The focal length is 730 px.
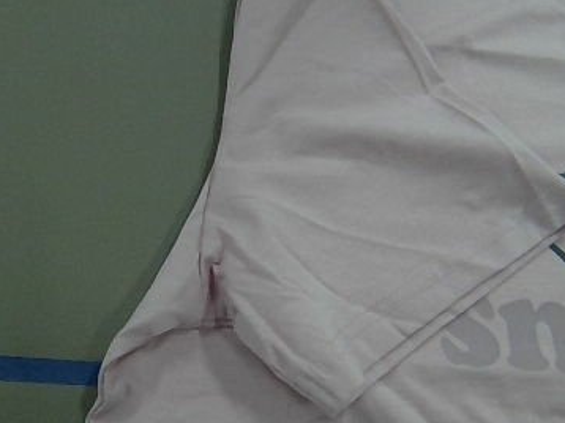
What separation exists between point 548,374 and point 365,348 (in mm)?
81

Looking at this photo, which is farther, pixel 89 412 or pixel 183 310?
pixel 183 310

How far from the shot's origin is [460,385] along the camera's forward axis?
31.1 cm

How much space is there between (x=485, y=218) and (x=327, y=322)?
0.099 meters

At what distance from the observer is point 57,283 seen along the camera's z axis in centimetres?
29.5

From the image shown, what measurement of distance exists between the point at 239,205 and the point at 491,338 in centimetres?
12.3

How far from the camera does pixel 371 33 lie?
389 mm

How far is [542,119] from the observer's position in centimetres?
38.7

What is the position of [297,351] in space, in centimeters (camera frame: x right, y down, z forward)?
(0.6, 5.4, 28.5)

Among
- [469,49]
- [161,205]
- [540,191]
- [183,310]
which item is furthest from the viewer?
[469,49]

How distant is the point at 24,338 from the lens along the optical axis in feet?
0.925

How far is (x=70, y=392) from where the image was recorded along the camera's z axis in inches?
10.90

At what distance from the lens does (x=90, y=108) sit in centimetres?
33.6

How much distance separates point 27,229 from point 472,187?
8.02 inches

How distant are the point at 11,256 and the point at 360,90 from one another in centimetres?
18.4

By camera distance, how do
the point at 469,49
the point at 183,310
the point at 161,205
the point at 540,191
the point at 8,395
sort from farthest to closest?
1. the point at 469,49
2. the point at 540,191
3. the point at 161,205
4. the point at 183,310
5. the point at 8,395

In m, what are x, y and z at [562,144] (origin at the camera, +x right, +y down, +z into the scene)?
(0.136, -0.032, 0.382)

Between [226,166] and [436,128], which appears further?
[436,128]

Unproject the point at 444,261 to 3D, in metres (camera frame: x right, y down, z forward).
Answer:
(0.071, 0.022, 0.335)

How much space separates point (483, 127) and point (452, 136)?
0.018 metres

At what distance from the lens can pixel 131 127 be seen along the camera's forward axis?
1.102 ft

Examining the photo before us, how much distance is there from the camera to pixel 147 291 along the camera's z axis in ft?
0.982

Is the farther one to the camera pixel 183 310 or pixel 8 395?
pixel 183 310
